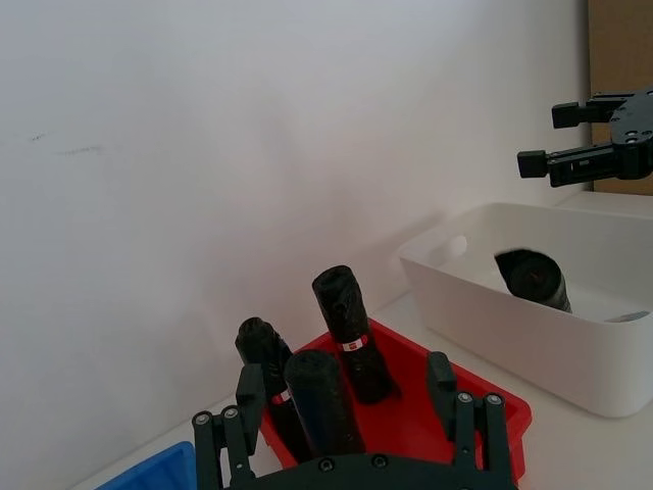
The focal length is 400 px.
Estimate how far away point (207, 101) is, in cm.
45.8
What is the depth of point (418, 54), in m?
0.585
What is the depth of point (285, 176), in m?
0.520
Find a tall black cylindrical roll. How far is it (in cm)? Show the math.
Position in the image: (313, 377)
Opposite edges: (298, 413), (348, 396)
Size in pixels = √((348 − 298)² + (413 − 396)²) = 53 px
Real size ≈ 3.8 cm
Distance from the camera = focal length × real size / size in pixels = 400 × 3.8 / 53 = 28.7 cm
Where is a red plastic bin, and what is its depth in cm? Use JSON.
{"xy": [400, 426], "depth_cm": 41.3}
